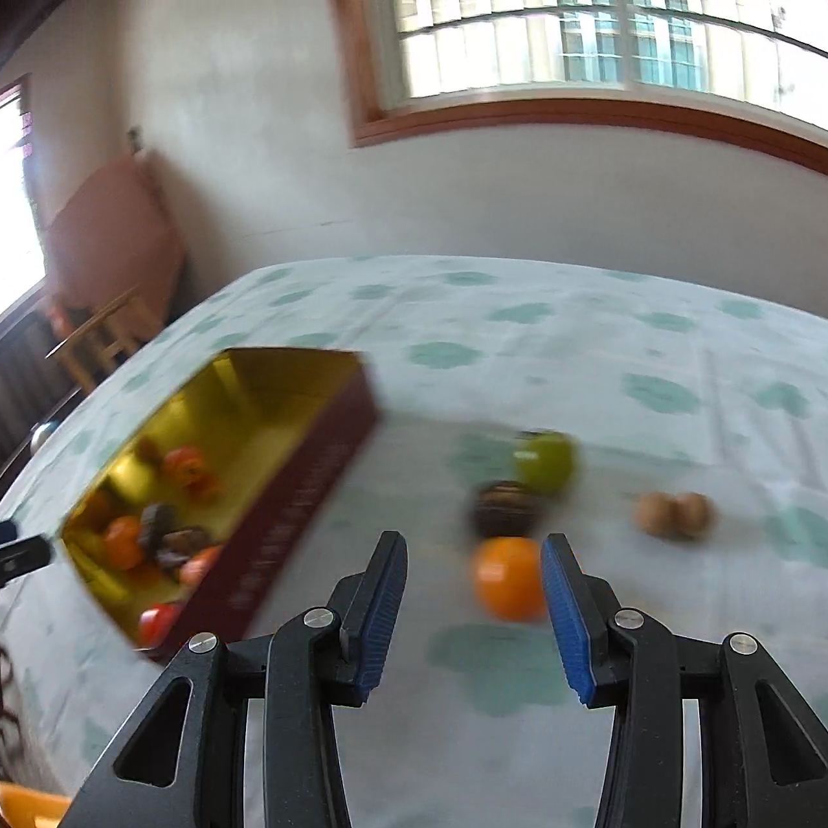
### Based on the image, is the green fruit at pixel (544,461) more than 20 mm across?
yes

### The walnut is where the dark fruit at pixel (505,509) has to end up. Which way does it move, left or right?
right

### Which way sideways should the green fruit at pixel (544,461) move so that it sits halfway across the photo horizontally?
left

